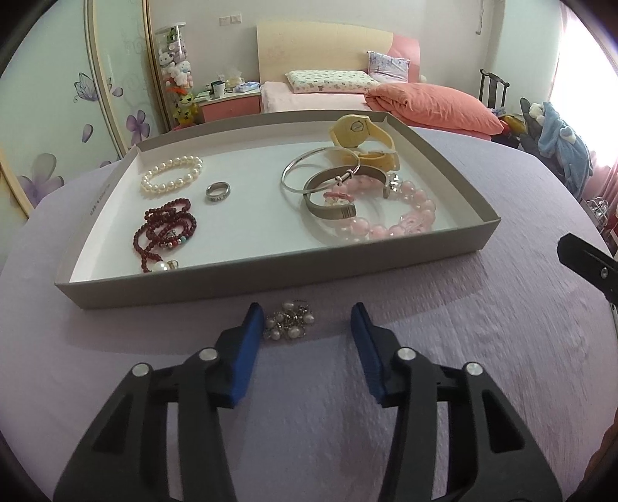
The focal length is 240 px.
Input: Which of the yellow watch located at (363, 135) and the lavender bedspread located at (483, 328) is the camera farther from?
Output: yellow watch
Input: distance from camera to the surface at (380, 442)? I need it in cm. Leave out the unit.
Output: 8.3
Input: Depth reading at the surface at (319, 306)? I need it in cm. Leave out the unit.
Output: 13.2
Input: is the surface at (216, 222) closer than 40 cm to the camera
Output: Yes.
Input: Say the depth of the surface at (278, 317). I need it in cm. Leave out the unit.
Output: 12.4
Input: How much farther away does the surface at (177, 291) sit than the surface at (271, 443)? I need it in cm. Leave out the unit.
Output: 3.3
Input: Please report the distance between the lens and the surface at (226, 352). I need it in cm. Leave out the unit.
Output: 8.1
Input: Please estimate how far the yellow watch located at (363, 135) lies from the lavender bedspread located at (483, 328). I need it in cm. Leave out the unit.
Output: 21.8
